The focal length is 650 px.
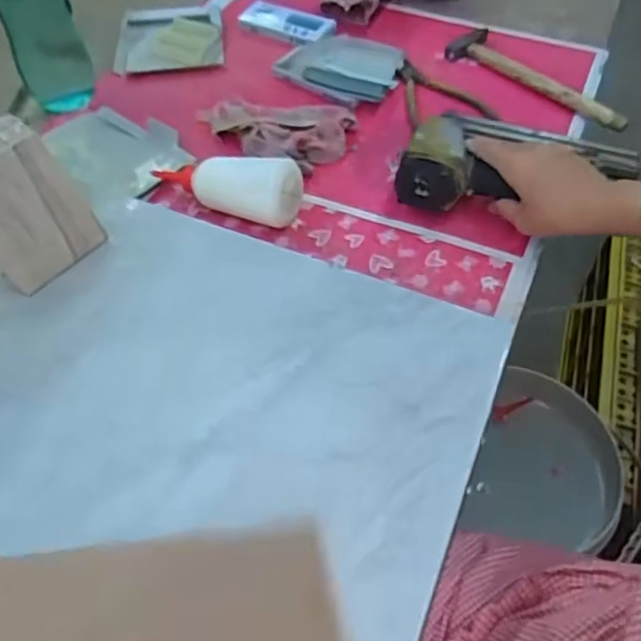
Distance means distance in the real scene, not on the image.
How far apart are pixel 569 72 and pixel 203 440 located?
2.428 feet

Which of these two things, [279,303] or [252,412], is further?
[279,303]

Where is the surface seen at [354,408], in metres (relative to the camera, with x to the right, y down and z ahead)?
(0.027, 0.066, 0.504)

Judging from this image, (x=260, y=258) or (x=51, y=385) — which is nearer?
(x=51, y=385)

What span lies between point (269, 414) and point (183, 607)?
0.748 feet

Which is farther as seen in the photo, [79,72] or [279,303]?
[79,72]

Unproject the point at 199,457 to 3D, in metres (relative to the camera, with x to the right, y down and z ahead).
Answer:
(-0.086, 0.097, 0.480)

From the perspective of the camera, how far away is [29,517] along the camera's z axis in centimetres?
46.4

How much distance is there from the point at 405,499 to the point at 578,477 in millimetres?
482

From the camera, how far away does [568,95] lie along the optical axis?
74.3 cm

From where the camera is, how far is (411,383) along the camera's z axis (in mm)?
517

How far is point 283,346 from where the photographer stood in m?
0.536

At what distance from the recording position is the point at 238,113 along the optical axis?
2.332ft

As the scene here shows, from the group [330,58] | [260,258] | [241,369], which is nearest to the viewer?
[241,369]

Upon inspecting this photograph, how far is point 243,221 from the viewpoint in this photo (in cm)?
63.8

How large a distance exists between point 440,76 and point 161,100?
361mm

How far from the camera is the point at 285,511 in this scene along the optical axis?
0.461 meters

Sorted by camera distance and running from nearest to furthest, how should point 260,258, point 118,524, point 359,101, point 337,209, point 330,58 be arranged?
point 118,524, point 260,258, point 337,209, point 359,101, point 330,58

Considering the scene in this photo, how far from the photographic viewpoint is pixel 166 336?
0.543 metres

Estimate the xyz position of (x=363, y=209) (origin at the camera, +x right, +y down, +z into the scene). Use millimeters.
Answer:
(44, -114, 649)

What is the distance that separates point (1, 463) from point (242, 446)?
17.3cm

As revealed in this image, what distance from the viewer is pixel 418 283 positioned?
0.591 meters

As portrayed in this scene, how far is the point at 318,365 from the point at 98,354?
0.584 ft
